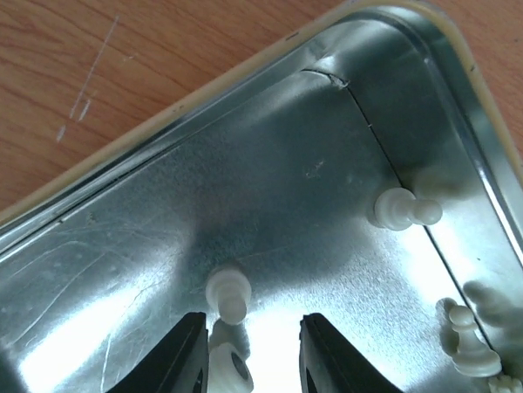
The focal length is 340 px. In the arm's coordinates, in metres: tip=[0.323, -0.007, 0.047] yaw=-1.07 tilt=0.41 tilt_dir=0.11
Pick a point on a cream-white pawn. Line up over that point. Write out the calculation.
Cream-white pawn: pixel (474, 360)
Where the gripper would land: (244, 309)
Gap right in the image: about 0.087 m
Gap up in the image: about -0.024 m
Image right, in the arm's axes = (cos(yaw), sin(yaw)) = (cos(-1.07), sin(-1.07)) = (0.480, -0.877)
Image up, in the arm's axes = (-sin(yaw), cos(yaw)) = (0.877, 0.480)
Move = gap right * image right + gap up * image up = 0.087 * (0.480, -0.877) + (-0.024) * (0.877, 0.480) = (0.021, -0.088) m
New position = tip + move = (0.323, -0.007) + (0.021, -0.088) = (0.344, -0.095) m
Length of the move = sqrt(0.021^2 + (-0.088)^2) = 0.090 m
Already lined up (within 0.02 m)? 0.090 >= 0.02, so no
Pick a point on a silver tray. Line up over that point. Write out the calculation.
Silver tray: pixel (265, 179)
Where the gripper would land: (244, 309)
Gap right in the image: about 0.008 m
Gap up in the image: about 0.044 m
Image right, in the arm's axes = (cos(yaw), sin(yaw)) = (cos(-1.07), sin(-1.07)) = (0.480, -0.877)
Image up, in the arm's axes = (-sin(yaw), cos(yaw)) = (0.877, 0.480)
Move = gap right * image right + gap up * image up = 0.008 * (0.480, -0.877) + 0.044 * (0.877, 0.480) = (0.042, 0.014) m
New position = tip + move = (0.323, -0.007) + (0.042, 0.014) = (0.365, 0.007) m
Length of the move = sqrt(0.042^2 + 0.014^2) = 0.044 m
Already lined up (within 0.02 m)? 0.044 >= 0.02, so no
